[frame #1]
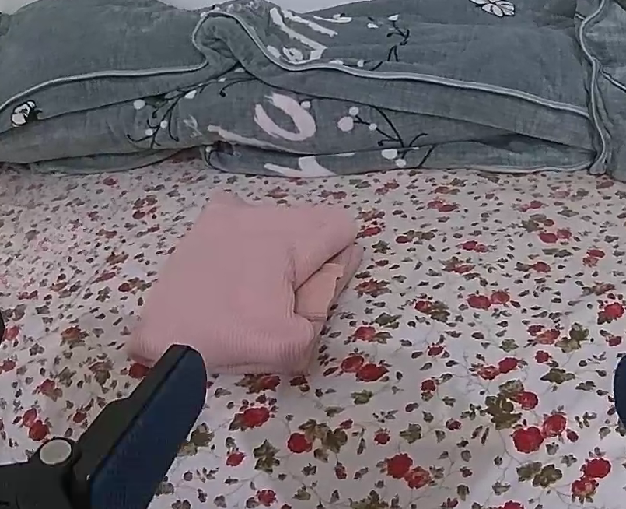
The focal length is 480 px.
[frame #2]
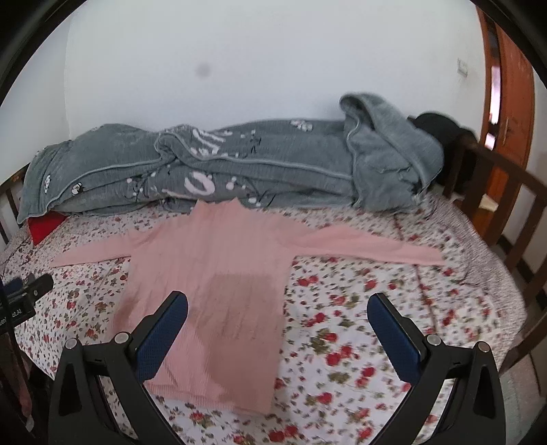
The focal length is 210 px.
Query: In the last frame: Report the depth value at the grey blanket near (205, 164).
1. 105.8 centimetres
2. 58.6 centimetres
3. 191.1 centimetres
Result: 2
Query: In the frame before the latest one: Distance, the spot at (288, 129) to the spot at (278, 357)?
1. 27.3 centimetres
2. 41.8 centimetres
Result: 2
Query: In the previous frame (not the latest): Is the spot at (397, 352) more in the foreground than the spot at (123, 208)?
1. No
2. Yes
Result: 2
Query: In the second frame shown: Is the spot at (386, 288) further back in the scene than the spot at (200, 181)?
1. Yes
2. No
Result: 2
